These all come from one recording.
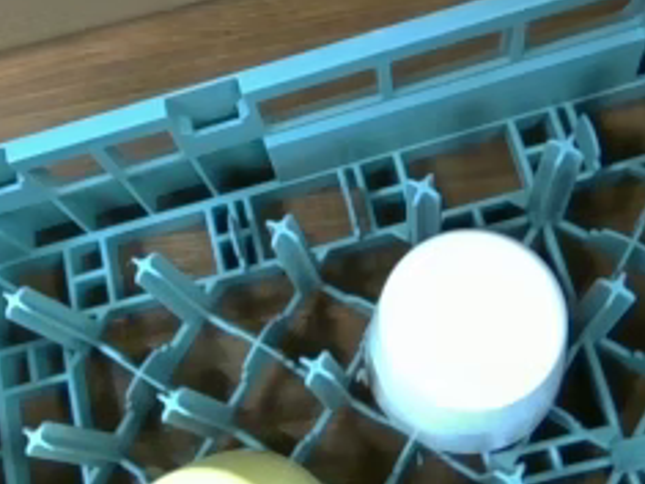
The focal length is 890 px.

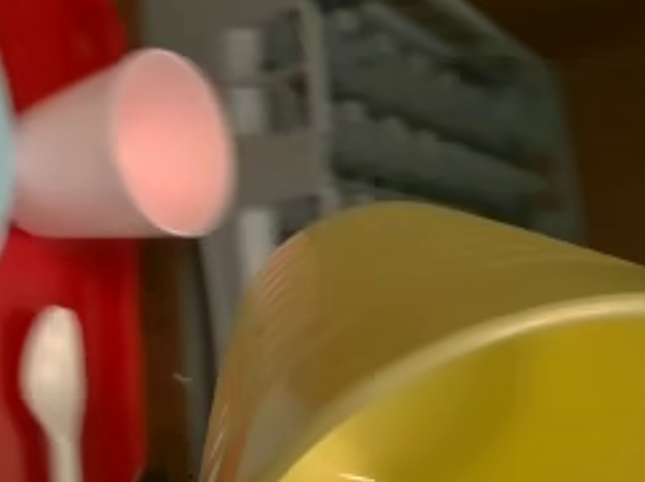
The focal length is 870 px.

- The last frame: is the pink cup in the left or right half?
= left
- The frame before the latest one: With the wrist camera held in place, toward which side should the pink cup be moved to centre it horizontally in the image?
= left
